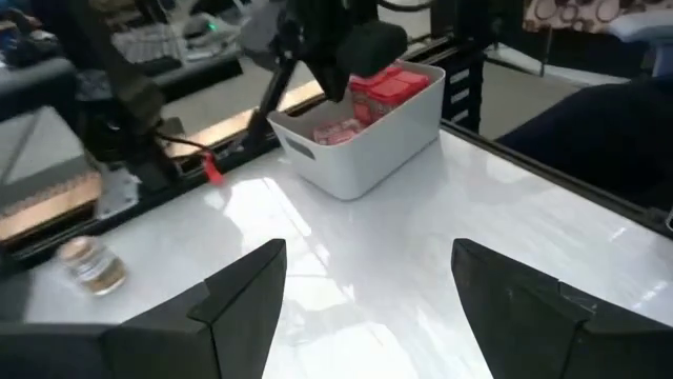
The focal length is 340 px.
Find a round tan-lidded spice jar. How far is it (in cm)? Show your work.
Location: (97, 268)
Edges: (70, 241), (116, 287)
Span in the image = √((116 − 70)² + (287 − 241)²) = 65 px
Actual span ≈ 6.5 cm
Distance from the camera = focal length × actual span / span in the image = 340 × 6.5 / 65 = 34.0 cm
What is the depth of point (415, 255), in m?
0.315
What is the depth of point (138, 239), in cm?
41.8
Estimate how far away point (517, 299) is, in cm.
7.2
